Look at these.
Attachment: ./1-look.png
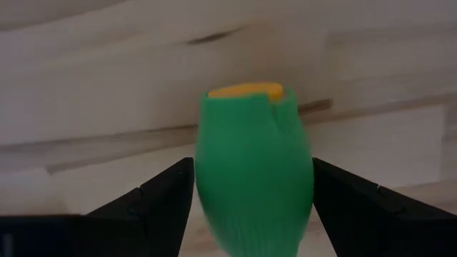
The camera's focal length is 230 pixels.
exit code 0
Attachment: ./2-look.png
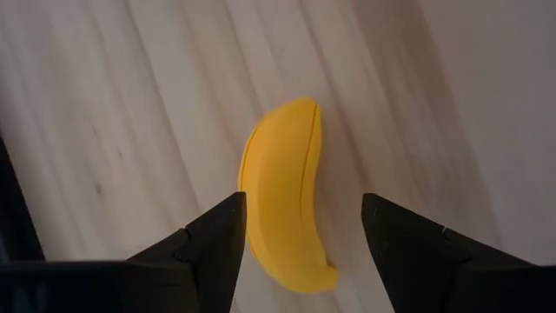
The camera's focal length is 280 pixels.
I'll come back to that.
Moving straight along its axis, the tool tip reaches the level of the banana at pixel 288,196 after 1.6 cm.
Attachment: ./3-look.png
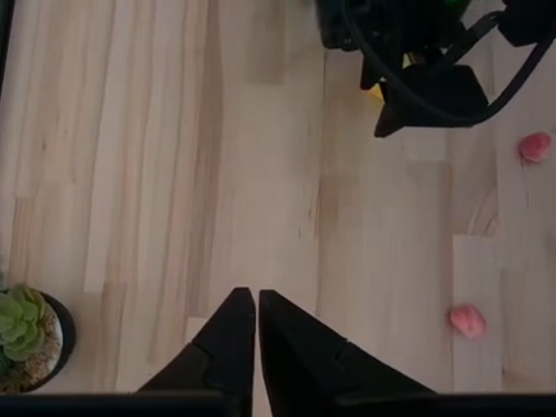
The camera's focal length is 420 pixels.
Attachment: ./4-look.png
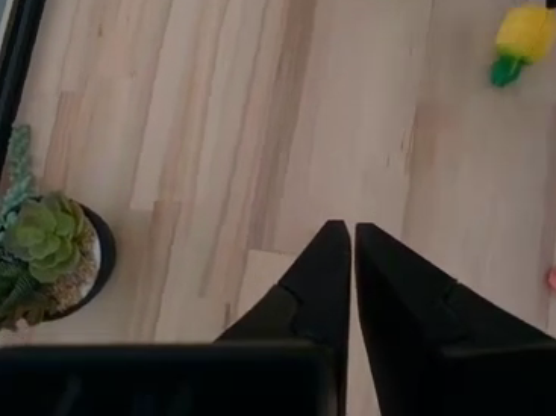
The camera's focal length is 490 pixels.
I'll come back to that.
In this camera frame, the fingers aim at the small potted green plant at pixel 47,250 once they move down.
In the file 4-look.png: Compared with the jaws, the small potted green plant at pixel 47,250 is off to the left.
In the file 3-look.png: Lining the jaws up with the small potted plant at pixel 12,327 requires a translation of 20.1 cm left and 15.5 cm down.
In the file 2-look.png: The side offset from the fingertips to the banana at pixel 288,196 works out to 0.7 cm left.
